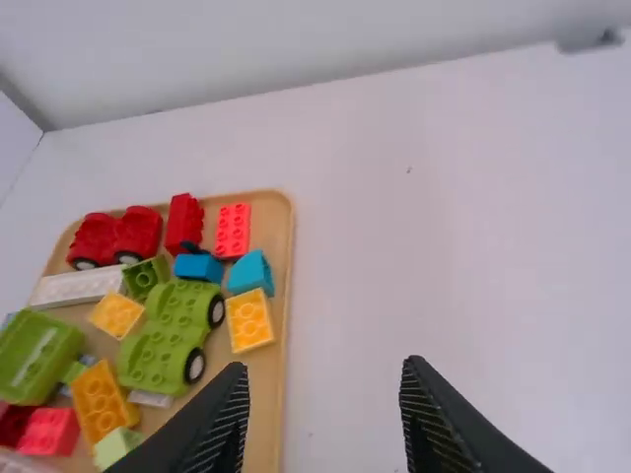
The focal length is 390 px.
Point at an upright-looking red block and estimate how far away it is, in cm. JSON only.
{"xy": [184, 221], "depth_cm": 36.7}
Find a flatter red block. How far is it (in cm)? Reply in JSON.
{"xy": [233, 229], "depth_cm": 38.0}
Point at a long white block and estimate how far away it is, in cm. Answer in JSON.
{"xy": [79, 288], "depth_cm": 37.1}
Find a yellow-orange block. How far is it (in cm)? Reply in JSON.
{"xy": [250, 320], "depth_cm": 30.7}
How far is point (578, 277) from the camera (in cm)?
29.7
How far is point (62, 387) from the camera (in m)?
0.312
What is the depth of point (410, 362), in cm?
9.0
